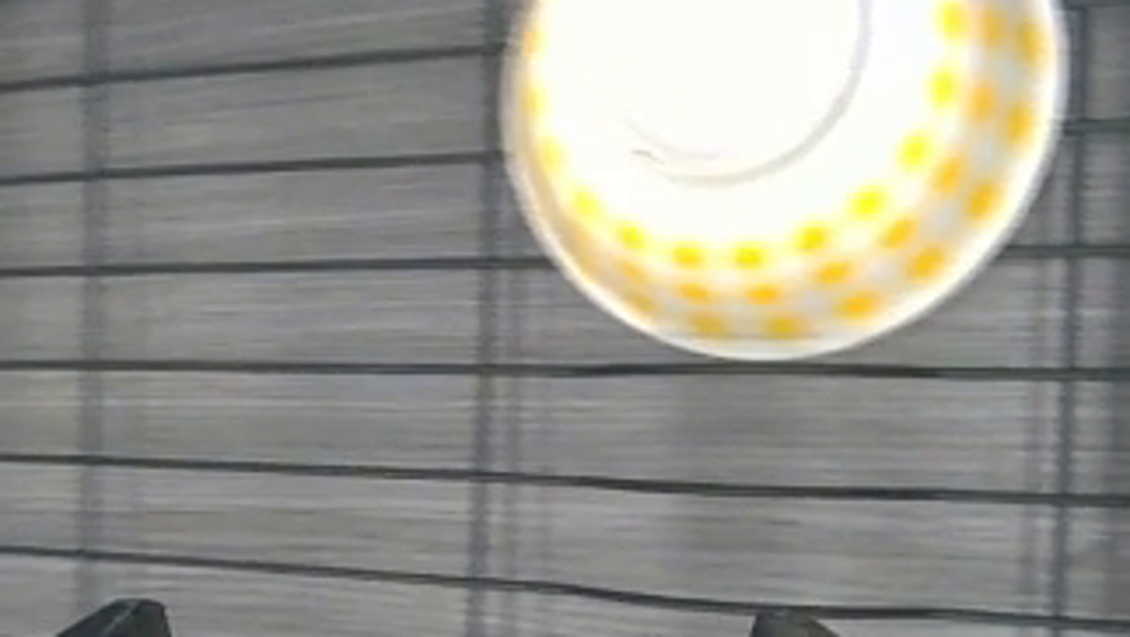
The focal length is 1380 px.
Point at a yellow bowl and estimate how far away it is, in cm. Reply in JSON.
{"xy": [785, 96], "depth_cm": 25.7}
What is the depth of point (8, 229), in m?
0.413
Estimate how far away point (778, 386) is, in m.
0.332
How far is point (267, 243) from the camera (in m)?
0.381
